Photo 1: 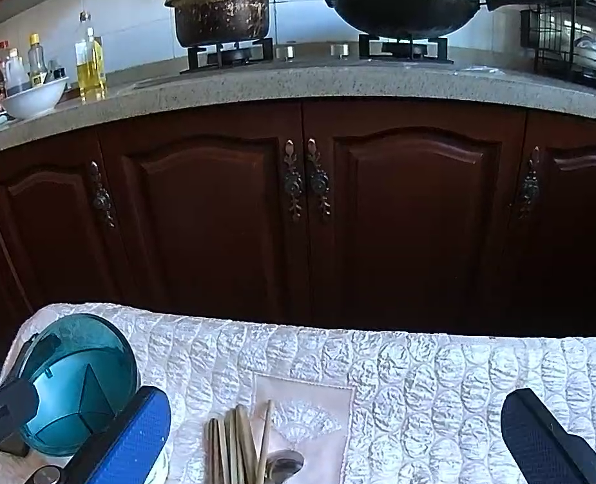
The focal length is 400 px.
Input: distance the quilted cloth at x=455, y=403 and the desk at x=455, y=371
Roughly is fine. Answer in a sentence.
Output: Between the quilted cloth at x=455, y=403 and the desk at x=455, y=371, the distance is 3cm.
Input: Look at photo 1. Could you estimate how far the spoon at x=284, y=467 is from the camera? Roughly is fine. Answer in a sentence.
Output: From where the picture was taken, the spoon at x=284, y=467 is about 31cm away.
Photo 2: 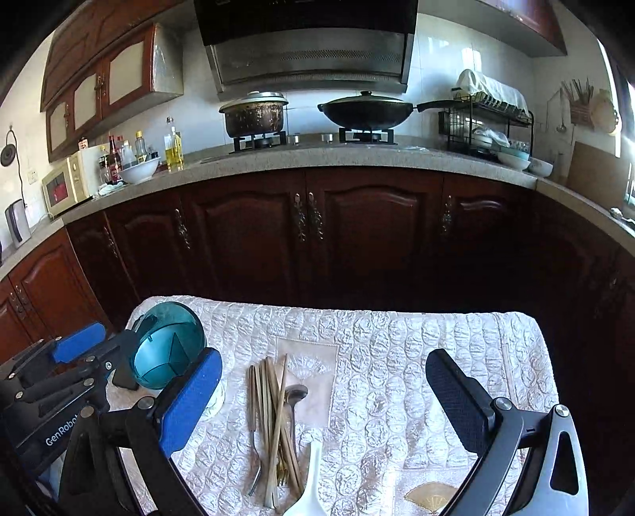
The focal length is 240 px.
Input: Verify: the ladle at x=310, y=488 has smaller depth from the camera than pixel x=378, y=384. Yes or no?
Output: Yes.
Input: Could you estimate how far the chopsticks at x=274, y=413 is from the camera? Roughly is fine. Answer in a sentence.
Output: From the viewpoint of this photo, the chopsticks at x=274, y=413 are 31cm away.
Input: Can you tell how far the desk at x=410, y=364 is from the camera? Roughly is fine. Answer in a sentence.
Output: The distance between the lens and the desk at x=410, y=364 is 35cm.
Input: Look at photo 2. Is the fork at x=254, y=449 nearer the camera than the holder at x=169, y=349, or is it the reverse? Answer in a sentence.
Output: Of the fork at x=254, y=449 and the holder at x=169, y=349, the lower depth value goes to the fork.
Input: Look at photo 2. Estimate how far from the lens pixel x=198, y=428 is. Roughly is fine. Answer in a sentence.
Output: Along the camera's viewing axis, pixel x=198, y=428 is 28cm out.
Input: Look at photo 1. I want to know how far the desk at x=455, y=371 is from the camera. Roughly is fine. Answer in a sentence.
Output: The depth of the desk at x=455, y=371 is 35cm.
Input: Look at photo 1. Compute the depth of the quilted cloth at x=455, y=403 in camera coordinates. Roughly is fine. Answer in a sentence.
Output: The picture puts the quilted cloth at x=455, y=403 at a depth of 33cm.
